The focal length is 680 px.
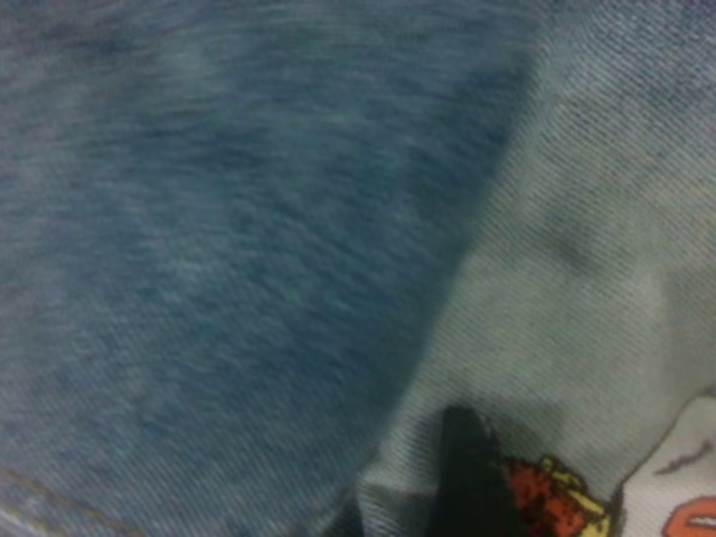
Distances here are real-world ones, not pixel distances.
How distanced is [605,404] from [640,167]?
4.2 cm

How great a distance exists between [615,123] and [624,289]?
0.030 metres

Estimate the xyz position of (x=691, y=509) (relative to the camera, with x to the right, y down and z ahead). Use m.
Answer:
(0.057, 0.040, 0.115)

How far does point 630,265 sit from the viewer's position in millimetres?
120

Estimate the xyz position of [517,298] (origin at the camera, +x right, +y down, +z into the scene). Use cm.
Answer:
(3.0, 0.4, 12.3)

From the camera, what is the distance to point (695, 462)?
0.117m

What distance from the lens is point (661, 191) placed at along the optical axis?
121mm

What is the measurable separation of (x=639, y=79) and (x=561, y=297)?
0.041 metres

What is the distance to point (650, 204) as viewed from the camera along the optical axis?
12.1cm

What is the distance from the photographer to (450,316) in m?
0.125

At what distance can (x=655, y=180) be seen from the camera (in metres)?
0.122

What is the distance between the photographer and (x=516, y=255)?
0.407 ft

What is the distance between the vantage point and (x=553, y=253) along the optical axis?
122 mm

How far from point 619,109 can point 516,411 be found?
0.187 ft

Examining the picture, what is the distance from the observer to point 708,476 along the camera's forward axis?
11.6 centimetres

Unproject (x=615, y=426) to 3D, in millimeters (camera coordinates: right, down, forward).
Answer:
(45, 26, 118)
